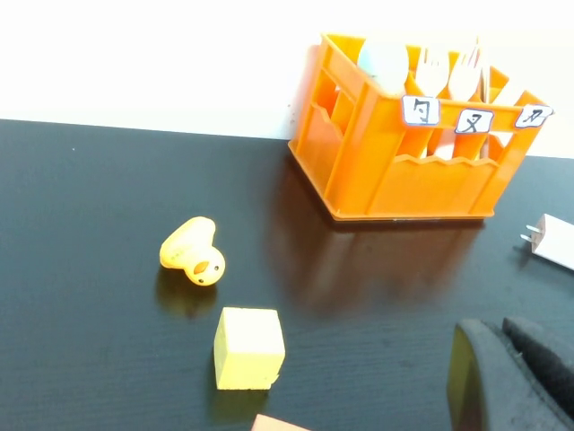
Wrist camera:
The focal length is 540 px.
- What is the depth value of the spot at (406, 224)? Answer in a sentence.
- I'd estimate 570 mm.
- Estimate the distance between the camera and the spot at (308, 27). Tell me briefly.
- 578 mm.
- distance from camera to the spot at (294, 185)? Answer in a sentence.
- It's 574 mm away.
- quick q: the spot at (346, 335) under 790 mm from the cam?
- Yes
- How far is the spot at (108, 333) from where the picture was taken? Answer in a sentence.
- The depth is 359 mm.
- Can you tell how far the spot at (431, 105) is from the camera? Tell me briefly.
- Looks like 465 mm.
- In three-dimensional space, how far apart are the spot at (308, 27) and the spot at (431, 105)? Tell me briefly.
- Around 186 mm, point to point.
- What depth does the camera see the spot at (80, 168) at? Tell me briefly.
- Close to 498 mm.
